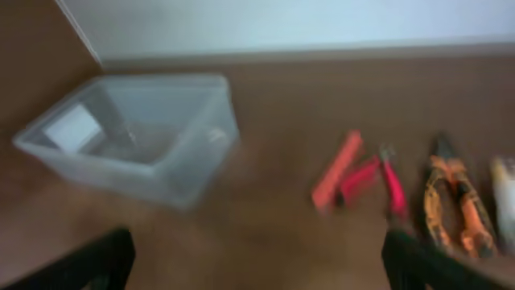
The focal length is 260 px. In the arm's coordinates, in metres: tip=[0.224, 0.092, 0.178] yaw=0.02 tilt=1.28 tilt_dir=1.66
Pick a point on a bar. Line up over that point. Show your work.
Bar: pixel (336, 169)
Going straight down, the gripper lands: below the picture
Offset right in the picture: about 0.063 m
Offset up in the picture: about 0.174 m
Picture right, in the arm's axes = (cos(yaw), sin(yaw)) = (cos(0.02), sin(0.02)) = (1.000, 0.020)
Picture up, in the arm's axes = (-sin(yaw), cos(yaw)) = (-0.020, 1.000)
Move = offset right * picture right + offset up * picture up = 0.063 * (1.000, 0.020) + 0.174 * (-0.020, 1.000) = (0.060, 0.175) m
New position = tip + move = (0.224, 0.092) + (0.060, 0.175) = (0.284, 0.267) m
Distance to move = sqrt(0.060^2 + 0.175^2) = 0.185 m
Lined up before moving (within 0.02 m)? 0.185 >= 0.02, so no
